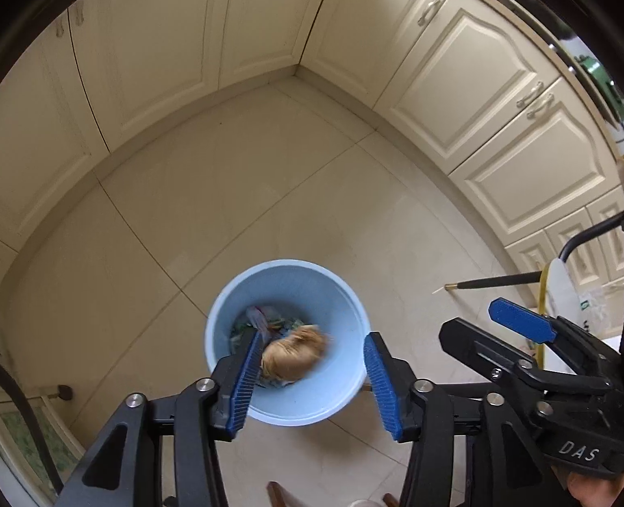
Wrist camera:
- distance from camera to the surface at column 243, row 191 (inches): 30
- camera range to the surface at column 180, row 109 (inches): 27
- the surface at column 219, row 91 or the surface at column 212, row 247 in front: surface at column 212, row 247
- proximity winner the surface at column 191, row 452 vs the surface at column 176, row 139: surface at column 191, row 452
